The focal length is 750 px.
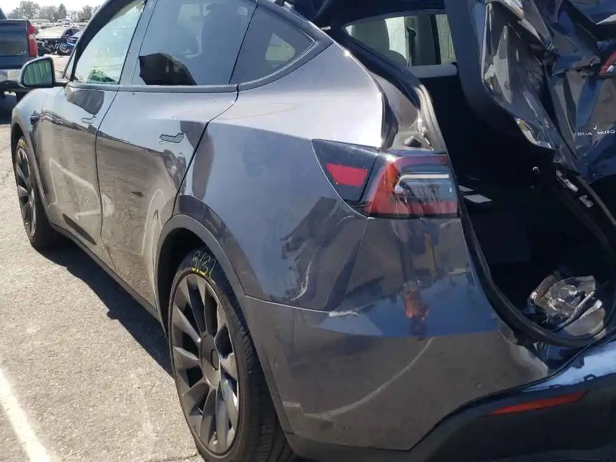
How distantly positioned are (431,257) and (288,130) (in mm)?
608

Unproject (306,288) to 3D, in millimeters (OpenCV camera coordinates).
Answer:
(-4, 162, 2124)

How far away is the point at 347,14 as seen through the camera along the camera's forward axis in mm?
2602

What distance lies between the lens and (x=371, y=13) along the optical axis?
2689 mm

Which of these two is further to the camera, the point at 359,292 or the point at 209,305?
the point at 209,305

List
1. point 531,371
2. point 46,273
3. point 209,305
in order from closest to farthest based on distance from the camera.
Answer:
1. point 531,371
2. point 209,305
3. point 46,273

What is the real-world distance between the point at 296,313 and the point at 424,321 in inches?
15.2

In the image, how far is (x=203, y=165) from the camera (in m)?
2.56

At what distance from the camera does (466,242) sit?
199 cm

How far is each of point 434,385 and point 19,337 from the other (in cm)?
277

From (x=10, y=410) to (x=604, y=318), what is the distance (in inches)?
97.2

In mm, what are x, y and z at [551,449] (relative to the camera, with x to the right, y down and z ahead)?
(700, 628, 2124)

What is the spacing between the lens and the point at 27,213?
17.9 feet

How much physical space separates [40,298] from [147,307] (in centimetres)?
155

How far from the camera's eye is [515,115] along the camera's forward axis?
2.20 metres

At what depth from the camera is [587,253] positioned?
269 cm

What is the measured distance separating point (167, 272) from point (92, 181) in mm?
940

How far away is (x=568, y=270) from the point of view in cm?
266

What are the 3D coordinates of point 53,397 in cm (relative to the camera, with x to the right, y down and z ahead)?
(-111, 73, 342)

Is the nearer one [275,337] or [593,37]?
[275,337]

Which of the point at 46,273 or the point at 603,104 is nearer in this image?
the point at 603,104

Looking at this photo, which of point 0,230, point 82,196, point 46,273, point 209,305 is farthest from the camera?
point 0,230

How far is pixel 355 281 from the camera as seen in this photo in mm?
2031
